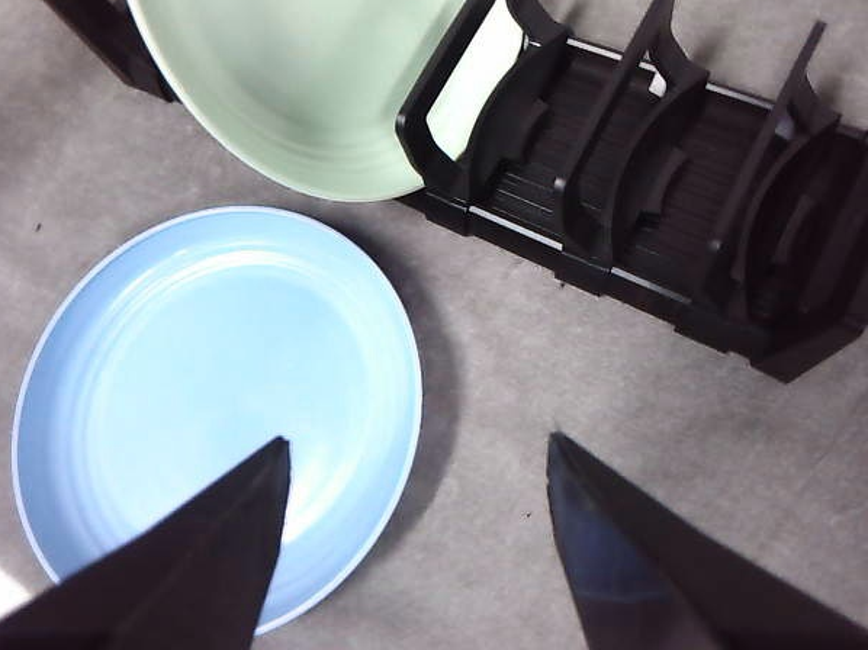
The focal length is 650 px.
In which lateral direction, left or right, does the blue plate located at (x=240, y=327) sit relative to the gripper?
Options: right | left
left
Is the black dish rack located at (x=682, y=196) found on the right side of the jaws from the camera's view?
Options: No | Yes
Yes
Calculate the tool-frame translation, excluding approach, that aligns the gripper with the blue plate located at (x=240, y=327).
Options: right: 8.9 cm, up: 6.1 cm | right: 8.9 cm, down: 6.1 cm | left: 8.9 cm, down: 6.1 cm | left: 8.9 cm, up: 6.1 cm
left: 8.9 cm, down: 6.1 cm
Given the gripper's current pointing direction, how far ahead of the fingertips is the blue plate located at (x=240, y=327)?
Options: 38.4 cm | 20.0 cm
20.0 cm
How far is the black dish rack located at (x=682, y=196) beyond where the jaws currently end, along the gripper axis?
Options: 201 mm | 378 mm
201 mm
